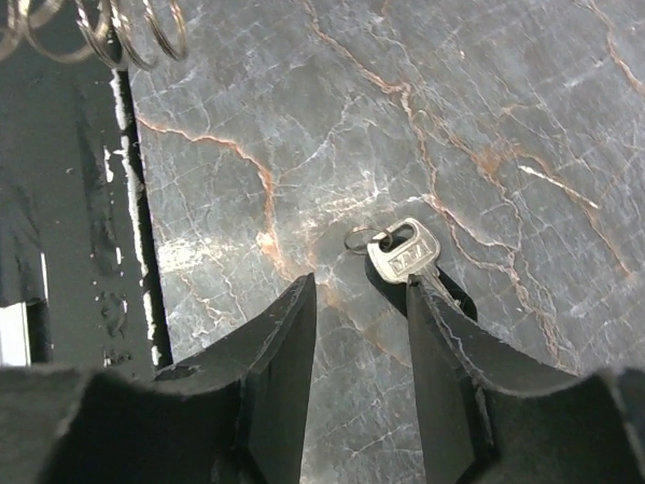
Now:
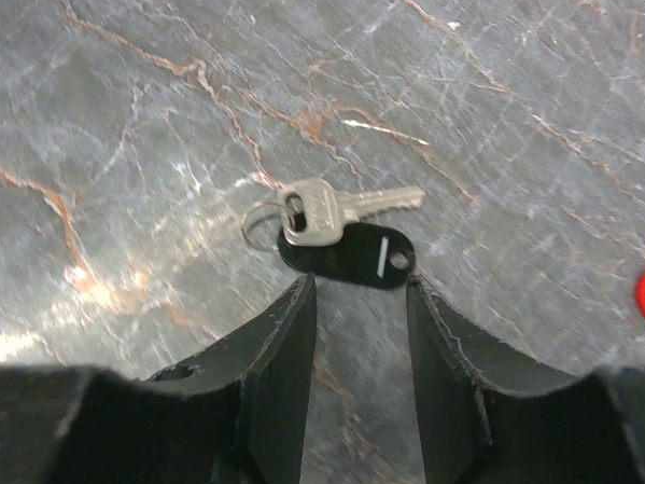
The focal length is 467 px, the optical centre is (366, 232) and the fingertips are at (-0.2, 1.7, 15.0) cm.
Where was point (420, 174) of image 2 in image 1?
[581, 234]
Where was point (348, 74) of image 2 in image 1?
[537, 123]
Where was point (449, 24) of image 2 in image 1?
out of view
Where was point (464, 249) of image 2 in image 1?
[606, 320]
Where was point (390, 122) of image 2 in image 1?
[565, 177]
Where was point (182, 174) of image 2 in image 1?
[366, 179]
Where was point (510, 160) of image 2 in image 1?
out of view
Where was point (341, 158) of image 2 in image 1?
[508, 201]
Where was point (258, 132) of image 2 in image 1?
[440, 158]
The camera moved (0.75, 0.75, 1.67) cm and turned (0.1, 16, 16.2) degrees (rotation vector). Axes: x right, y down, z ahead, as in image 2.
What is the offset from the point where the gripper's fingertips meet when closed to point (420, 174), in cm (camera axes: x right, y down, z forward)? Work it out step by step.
In image 1: (581, 234)
Lens distortion: small
Without the rotation = (581, 234) rotated by (-0.1, -16, -16.2) degrees = (432, 197)
Disparity in y = 197 - 174 = 23 px
Pixels from centre = 197 - 232 = -35 px
Depth = (focal length * move down - pixels from centre * move ahead) / disparity = (467 * 0.75 - (-35) * 1.67) / 23 = (350.25 - (-58.45)) / 23 = 408.7 / 23 = 17.8 cm
Right of the camera = (x - centre x) * depth / focal length = (420 - 366) * 17.8 / 467 = 2.1 cm
Down from the camera = (y - centre y) * depth / focal length = (174 - 232) * 17.8 / 467 = -2.2 cm
Offset = (right, down, depth) - fingertips = (2.1, -2.2, 17.8) - (-0.2, 1.7, 15.0) = (2.3, -3.9, 2.8) cm
Between the fingers? no
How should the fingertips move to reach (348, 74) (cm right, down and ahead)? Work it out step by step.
In image 1: (537, 123)
Lens distortion: small
Without the rotation = (537, 123) rotated by (-0.1, -16, -16.2) degrees = (367, 106)
Disparity in y = 106 - 74 = 32 px
Pixels from centre = 106 - 232 = -126 px
Depth = (focal length * move down - pixels from centre * move ahead) / disparity = (467 * 0.75 - (-126) * 1.67) / 32 = (350.25 - (-210.42)) / 32 = 560.67 / 32 = 17.5 cm
Right of the camera = (x - centre x) * depth / focal length = (348 - 366) * 17.5 / 467 = -0.7 cm
Down from the camera = (y - centre y) * depth / focal length = (74 - 232) * 17.5 / 467 = -5.9 cm
Offset = (right, down, depth) - fingertips = (-0.7, -5.9, 17.5) - (-0.2, 1.7, 15.0) = (-0.5, -7.6, 2.5) cm
Between the fingers? no
